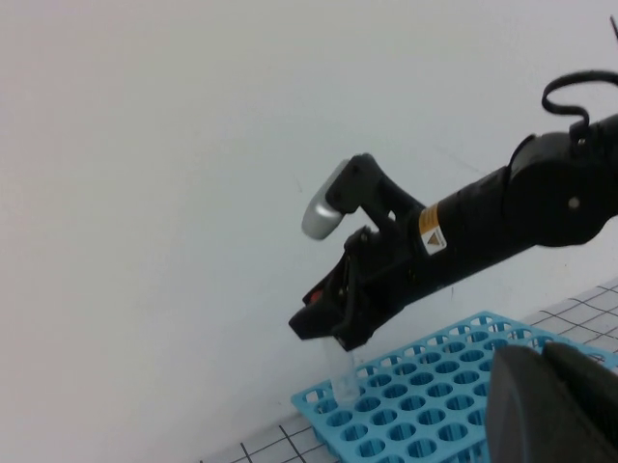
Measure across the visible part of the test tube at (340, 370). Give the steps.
Actual span ≈ 2.6 cm
Edges: (329, 373), (354, 368)
Span in pixels = sqrt((354 - 329)^2 + (373 - 368)^2) = 25 px
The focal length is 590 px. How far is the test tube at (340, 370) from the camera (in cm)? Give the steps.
Depth = focal length * actual span / span in pixels = 590 * 2.6 / 25 = 61.4 cm
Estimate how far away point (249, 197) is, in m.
0.639
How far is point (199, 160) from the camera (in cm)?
61.0
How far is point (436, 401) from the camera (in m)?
0.560
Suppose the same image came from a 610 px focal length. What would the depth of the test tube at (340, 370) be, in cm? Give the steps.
Depth = focal length * actual span / span in pixels = 610 * 2.6 / 25 = 63.4 cm
